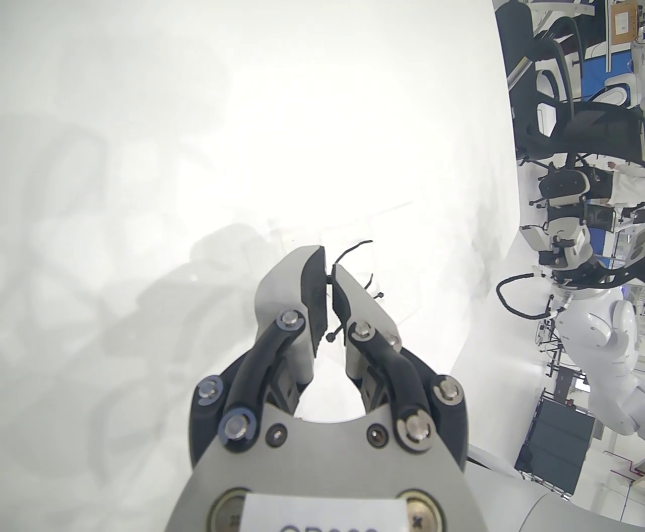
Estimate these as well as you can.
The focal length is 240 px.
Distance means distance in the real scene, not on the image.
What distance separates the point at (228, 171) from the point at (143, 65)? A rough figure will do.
roughly 2 inches

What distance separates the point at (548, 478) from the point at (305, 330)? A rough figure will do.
roughly 273 inches

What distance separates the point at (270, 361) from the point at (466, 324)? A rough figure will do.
roughly 16 inches

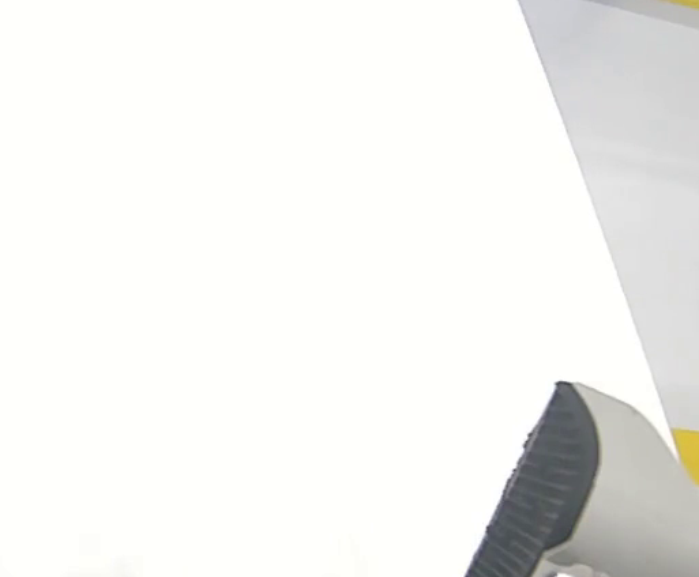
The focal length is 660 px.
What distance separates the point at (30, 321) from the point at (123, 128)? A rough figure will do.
roughly 4 inches

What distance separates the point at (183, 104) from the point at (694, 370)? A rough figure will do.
roughly 53 inches

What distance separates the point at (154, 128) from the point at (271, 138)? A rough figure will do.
roughly 2 inches

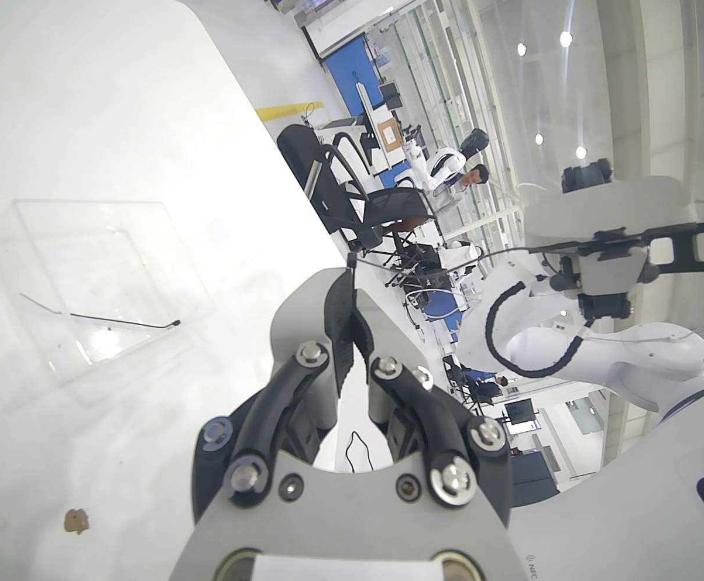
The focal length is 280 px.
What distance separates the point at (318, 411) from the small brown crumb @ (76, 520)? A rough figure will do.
roughly 6 inches

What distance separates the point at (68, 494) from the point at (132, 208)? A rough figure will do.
roughly 8 inches

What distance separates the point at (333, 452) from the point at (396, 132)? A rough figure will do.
roughly 96 inches

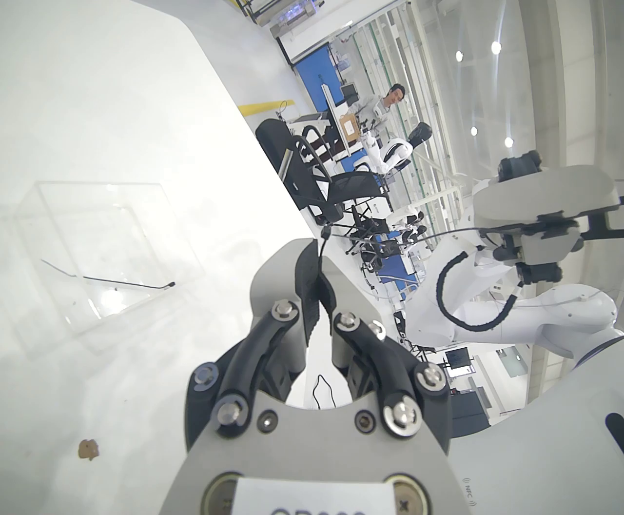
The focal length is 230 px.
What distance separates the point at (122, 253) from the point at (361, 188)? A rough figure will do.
roughly 47 inches

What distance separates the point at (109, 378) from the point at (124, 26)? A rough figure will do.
roughly 17 inches

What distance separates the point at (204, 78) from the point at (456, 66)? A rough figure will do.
roughly 217 inches

